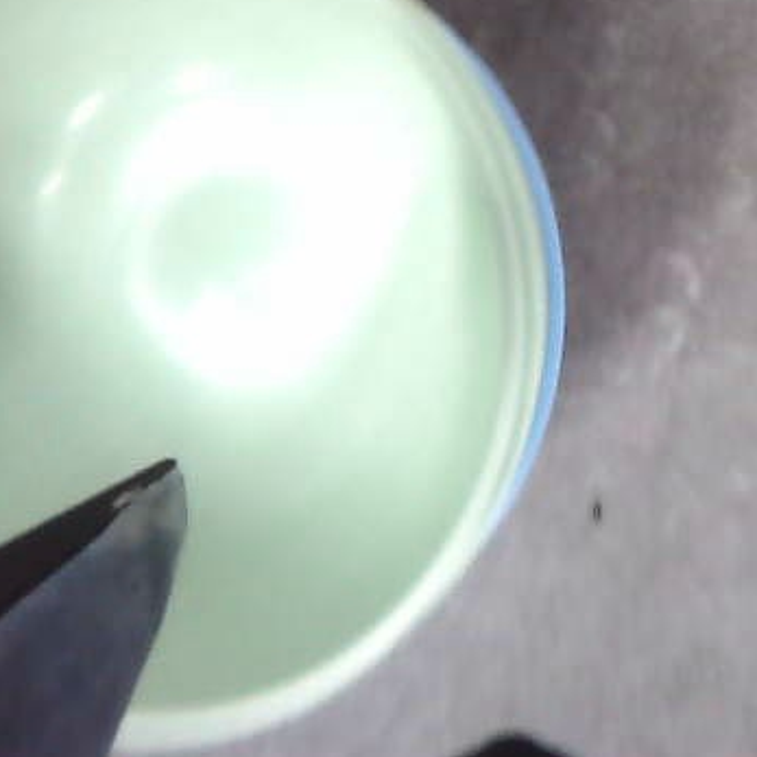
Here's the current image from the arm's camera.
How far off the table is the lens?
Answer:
224 millimetres.
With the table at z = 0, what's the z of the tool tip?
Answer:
94 millimetres.
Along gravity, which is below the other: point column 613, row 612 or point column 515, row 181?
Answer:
Point column 613, row 612.
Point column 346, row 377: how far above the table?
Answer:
18 millimetres.
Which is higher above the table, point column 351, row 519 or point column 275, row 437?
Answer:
Point column 351, row 519.
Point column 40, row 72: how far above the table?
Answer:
50 millimetres.
